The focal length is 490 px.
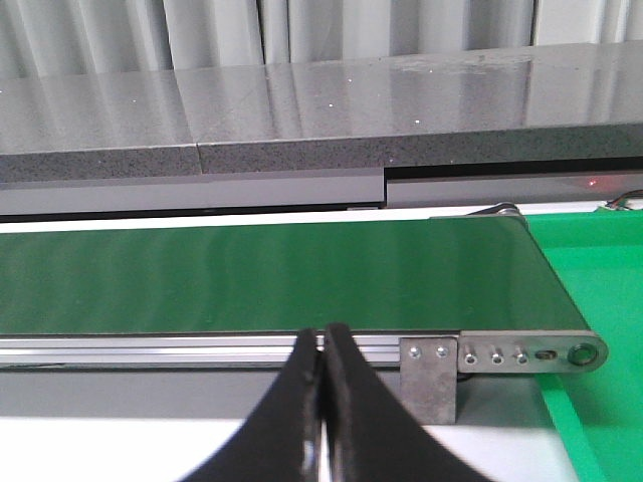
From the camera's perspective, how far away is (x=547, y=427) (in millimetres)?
304

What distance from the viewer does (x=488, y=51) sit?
1.01 meters

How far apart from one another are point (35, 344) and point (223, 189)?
12.95 inches

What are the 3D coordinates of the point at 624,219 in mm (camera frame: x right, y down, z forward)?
(283, -11, 470)

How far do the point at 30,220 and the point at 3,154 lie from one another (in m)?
0.10

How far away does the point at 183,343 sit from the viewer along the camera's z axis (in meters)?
0.31

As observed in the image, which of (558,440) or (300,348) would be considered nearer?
(300,348)

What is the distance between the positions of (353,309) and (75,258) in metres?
0.24

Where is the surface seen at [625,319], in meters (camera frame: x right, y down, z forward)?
(0.232, 0.069, 0.383)

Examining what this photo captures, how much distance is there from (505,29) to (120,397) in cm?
100.5

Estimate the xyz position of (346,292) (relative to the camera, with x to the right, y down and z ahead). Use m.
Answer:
(0.014, 0.042, 0.330)

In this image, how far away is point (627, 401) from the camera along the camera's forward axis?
1.025 ft

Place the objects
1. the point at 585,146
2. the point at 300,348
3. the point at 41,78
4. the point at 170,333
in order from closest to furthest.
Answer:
the point at 300,348 → the point at 170,333 → the point at 585,146 → the point at 41,78

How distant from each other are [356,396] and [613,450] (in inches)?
10.80

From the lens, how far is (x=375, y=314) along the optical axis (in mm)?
306

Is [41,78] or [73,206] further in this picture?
[41,78]

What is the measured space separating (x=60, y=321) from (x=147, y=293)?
0.06 m

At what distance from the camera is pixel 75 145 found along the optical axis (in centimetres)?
61.1

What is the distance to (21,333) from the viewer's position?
324 mm

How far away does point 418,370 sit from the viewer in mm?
293

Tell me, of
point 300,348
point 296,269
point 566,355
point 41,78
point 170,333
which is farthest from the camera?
point 41,78

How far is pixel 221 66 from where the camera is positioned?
1109 mm

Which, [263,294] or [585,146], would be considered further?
[585,146]
